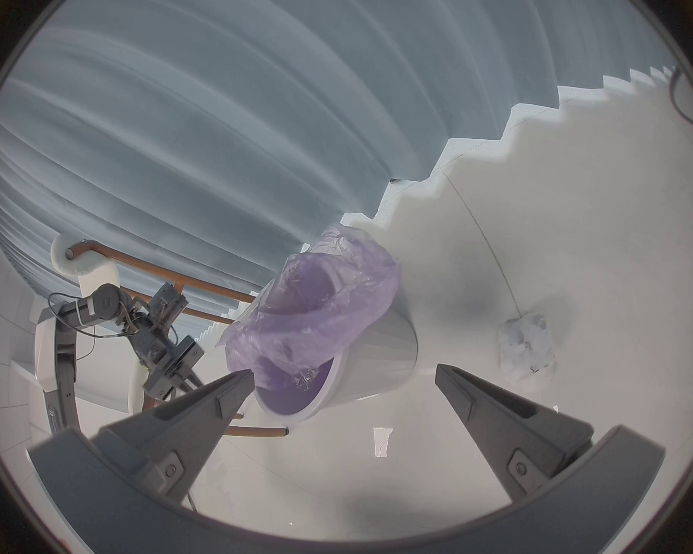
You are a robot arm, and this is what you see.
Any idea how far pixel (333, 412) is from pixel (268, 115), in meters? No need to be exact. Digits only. 0.65
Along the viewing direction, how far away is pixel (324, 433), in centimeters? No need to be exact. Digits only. 42
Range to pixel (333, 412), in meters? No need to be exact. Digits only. 0.42
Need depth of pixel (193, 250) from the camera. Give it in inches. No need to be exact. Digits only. 23
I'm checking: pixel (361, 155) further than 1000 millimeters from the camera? No
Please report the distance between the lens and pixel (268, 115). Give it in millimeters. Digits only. 292
